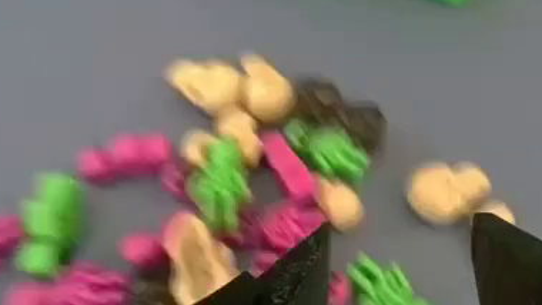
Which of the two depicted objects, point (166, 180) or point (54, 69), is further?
point (54, 69)

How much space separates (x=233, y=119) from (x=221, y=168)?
0.098 feet

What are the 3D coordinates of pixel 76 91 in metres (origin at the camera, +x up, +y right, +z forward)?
(0.027, -0.085, 0.222)

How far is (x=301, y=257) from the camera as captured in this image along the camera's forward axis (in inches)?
3.24

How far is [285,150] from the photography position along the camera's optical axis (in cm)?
18.7

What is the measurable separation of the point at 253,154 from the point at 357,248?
0.056 meters

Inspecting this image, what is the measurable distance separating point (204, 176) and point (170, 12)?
117mm

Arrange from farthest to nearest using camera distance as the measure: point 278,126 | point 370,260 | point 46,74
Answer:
point 46,74, point 278,126, point 370,260

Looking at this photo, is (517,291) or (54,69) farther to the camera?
(54,69)

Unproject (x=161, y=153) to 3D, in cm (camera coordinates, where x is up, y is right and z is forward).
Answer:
(0.0, -4.1, 18.8)

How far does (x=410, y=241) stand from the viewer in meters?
0.174

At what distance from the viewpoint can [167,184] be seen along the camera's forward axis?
183mm

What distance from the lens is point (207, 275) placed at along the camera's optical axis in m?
0.154

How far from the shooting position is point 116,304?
0.162m

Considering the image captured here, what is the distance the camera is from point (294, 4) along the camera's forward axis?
0.834ft

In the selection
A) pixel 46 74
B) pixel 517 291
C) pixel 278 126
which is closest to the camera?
pixel 517 291

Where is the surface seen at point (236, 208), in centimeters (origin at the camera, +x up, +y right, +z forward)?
(-2.0, -1.2, 16.9)

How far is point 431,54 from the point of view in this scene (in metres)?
0.231

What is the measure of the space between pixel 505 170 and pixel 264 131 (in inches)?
4.25

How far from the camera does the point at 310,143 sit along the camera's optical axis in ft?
0.631

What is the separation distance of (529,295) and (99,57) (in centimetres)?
21.5

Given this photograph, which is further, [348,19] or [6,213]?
[348,19]

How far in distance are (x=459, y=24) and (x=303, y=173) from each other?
137mm
